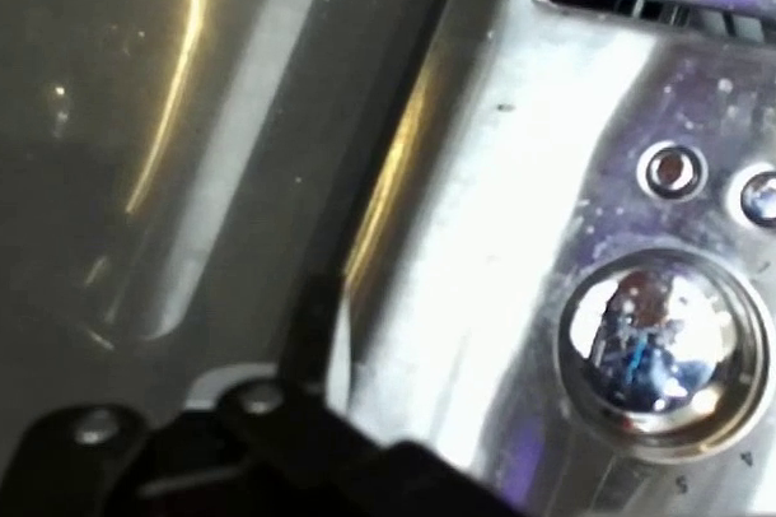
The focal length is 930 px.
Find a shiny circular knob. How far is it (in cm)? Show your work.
Location: (664, 338)
Endpoints: (564, 319), (765, 374)
Apparent size = √((765 − 564)² + (374 − 319)²) = 208 px
Actual size ≈ 3.9 cm
Distance = focal length × actual size ÷ apparent size = 930 × 3.9 ÷ 208 = 17.4 cm
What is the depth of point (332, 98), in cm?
24.2
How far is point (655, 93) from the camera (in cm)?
19.7
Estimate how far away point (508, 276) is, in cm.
20.3
